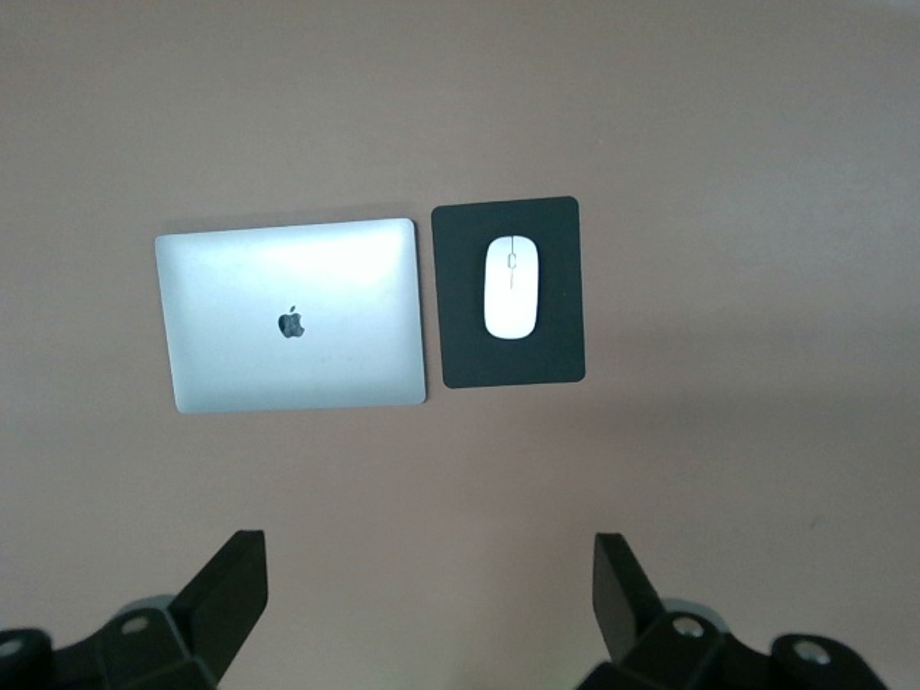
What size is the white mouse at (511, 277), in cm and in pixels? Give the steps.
Actual size ≈ 11.2 cm
Edge pixels: (511, 236), (511, 338)
Apparent size = 338 - 236 = 102 px
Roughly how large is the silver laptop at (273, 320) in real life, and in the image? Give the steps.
Actual size ≈ 30.5 cm
Edge pixels: (165, 328), (419, 310)
Apparent size = √((419 - 165)² + (328 - 310)²) = 255 px
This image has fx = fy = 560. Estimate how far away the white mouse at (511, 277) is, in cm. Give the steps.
Distance from the camera = focal length × actual size / apparent size = 560 × 11.2 / 102 = 61.5 cm
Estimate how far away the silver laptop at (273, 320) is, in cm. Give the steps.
Distance from the camera = focal length × actual size / apparent size = 560 × 30.5 / 255 = 67.0 cm
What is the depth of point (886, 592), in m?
0.66
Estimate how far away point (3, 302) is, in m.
0.67
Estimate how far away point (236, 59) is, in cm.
61.4
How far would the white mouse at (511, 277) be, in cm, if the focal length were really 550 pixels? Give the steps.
Distance from the camera = focal length × actual size / apparent size = 550 × 11.2 / 102 = 60.4 cm
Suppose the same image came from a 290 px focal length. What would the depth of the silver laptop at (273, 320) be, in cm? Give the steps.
Distance from the camera = focal length × actual size / apparent size = 290 × 30.5 / 255 = 34.7 cm
